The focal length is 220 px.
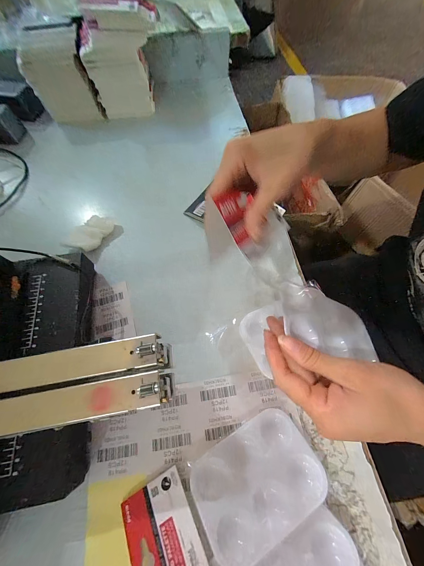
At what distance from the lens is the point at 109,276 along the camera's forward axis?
331mm

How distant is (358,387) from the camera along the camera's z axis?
0.502 feet

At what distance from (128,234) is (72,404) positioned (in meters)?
0.273

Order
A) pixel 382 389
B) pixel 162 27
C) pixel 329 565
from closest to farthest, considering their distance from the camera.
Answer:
pixel 382 389 → pixel 329 565 → pixel 162 27

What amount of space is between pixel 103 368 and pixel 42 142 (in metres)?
0.553

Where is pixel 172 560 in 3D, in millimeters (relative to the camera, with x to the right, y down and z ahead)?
(-35, 244, 192)

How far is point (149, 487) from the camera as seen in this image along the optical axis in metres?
0.225

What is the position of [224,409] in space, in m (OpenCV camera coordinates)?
(0.015, 0.151, 0.259)

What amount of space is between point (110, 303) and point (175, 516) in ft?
0.812

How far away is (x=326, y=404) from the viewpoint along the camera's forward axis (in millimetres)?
153

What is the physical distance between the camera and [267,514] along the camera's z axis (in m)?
0.201

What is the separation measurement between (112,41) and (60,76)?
0.416 ft

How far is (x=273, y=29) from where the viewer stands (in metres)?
1.678

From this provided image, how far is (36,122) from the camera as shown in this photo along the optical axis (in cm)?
49.5

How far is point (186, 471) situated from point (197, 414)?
53 millimetres

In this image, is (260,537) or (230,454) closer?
(260,537)

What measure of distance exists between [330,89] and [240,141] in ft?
3.443

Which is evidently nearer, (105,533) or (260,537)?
(260,537)

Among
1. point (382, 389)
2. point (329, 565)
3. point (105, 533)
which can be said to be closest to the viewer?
point (382, 389)

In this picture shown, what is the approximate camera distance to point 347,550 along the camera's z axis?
191 millimetres

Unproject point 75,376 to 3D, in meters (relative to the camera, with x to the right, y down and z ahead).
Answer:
(-0.109, 0.074, 0.173)

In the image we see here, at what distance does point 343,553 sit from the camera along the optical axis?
189mm
